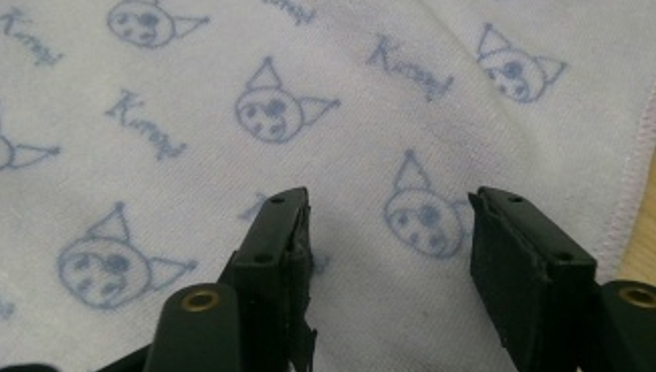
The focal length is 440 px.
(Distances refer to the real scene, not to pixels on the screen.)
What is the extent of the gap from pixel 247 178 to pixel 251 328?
0.048m

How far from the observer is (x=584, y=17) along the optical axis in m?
0.144

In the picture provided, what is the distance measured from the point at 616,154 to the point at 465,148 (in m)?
0.037

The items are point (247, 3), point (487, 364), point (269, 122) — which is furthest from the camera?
point (247, 3)

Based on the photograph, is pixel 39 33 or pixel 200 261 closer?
pixel 200 261

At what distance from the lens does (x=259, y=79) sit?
13.1 cm

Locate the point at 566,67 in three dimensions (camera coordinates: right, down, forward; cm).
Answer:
(7.1, -3.5, 12.6)

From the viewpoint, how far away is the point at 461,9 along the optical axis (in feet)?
0.469

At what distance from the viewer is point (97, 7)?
0.500 ft

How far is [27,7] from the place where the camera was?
155 mm

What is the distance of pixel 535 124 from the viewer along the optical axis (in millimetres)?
115

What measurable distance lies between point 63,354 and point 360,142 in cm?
8.2

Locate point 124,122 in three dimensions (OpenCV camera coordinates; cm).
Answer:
(-5.7, -1.8, 12.7)

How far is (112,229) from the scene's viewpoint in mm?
107

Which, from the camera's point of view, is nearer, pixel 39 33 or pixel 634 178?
pixel 634 178

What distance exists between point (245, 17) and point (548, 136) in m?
0.102

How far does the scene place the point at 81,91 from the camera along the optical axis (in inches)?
5.32

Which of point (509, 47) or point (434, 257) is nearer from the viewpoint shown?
point (434, 257)

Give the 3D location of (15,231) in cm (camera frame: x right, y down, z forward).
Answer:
(-7.3, 1.1, 10.7)

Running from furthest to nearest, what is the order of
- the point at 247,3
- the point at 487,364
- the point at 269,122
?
the point at 247,3 → the point at 269,122 → the point at 487,364

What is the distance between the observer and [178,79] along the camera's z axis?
0.134 m

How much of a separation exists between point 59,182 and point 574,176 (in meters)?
0.131
